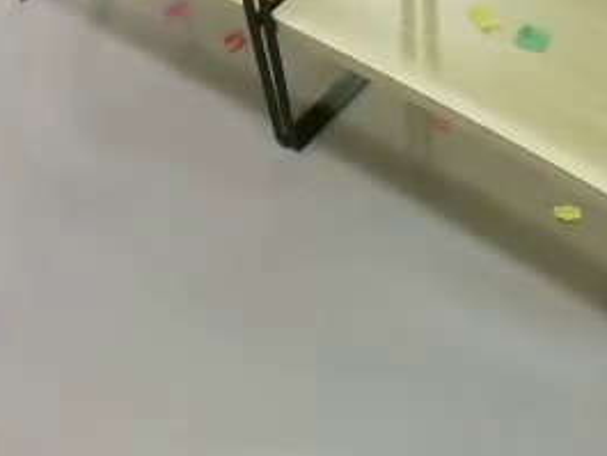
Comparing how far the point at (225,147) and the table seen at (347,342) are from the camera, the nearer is the table seen at (347,342).
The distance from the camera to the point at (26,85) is 82.0 cm.
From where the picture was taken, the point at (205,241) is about 69.3 cm away.
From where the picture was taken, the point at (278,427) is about 59.9 cm away.
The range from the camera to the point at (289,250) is 67.8 cm.
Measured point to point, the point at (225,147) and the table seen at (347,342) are 22.2 cm apart.
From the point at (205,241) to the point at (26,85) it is 28.9 cm.
